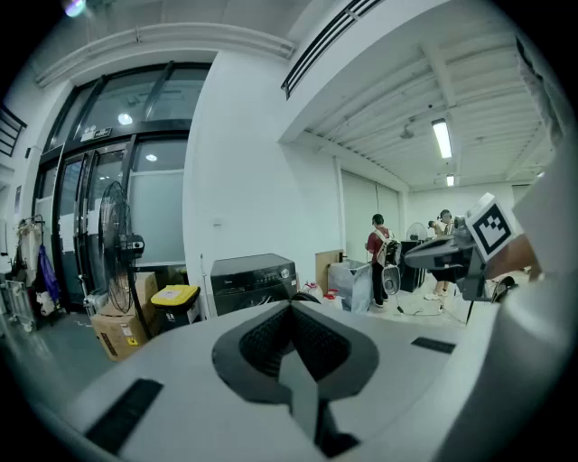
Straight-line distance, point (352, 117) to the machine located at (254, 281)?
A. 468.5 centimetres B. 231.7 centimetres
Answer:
B
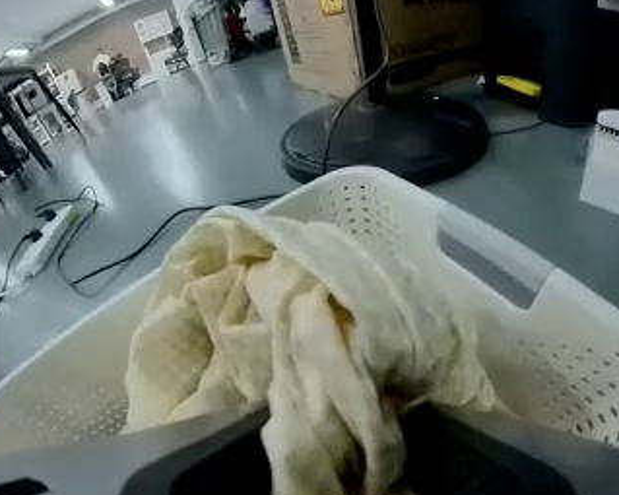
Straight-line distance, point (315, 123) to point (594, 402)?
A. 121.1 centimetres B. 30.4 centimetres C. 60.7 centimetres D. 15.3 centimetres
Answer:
C
